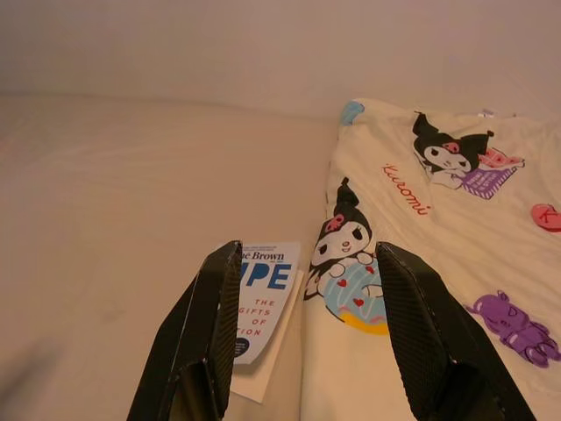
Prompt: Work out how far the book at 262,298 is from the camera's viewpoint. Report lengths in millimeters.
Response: The book at 262,298 sits about 438 mm away.

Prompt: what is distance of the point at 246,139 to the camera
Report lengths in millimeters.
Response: It's 832 mm away.

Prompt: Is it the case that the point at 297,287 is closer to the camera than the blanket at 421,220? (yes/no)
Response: yes

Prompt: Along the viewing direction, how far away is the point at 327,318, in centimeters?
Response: Roughly 43.2 cm from the viewpoint.

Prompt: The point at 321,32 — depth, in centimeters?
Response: I'd say 83.1 cm.

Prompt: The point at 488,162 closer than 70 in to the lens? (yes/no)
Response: yes

